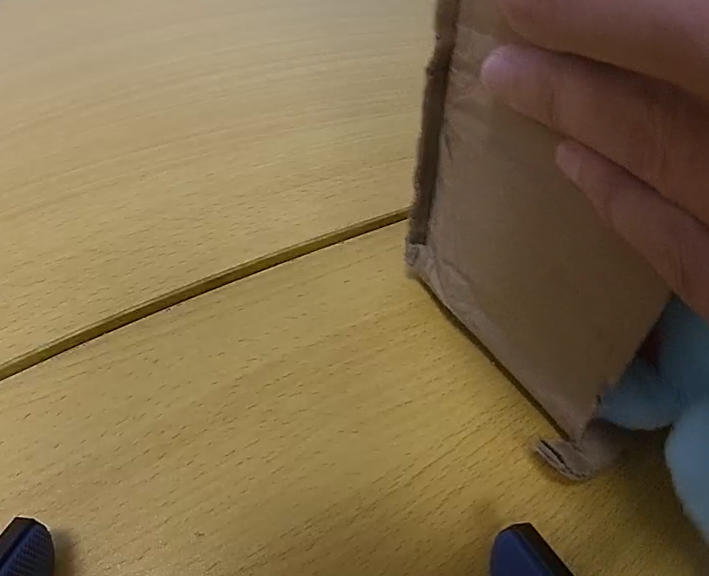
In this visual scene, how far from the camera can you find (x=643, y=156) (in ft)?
0.271

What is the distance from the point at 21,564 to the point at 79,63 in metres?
0.358

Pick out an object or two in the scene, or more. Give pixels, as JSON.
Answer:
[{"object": "brown cardboard box", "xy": [512, 261]}]

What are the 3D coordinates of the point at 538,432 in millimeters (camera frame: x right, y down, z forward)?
(59, 43, 152)

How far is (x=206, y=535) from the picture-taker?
11.6cm

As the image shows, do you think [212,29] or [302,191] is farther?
[212,29]

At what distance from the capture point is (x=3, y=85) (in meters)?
0.300

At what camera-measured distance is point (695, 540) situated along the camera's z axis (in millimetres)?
130

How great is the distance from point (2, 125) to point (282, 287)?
0.224 meters

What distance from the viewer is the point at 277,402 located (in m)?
0.147

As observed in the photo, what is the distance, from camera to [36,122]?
0.256 metres

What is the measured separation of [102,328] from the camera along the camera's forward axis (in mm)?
157

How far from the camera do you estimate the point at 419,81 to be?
1.087ft

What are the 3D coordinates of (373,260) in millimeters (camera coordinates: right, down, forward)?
(7, -10, 194)

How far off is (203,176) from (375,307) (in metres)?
0.102

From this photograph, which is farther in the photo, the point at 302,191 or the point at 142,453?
the point at 302,191

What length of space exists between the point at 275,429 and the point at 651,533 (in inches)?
4.84

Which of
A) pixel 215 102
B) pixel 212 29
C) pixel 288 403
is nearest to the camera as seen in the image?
pixel 288 403
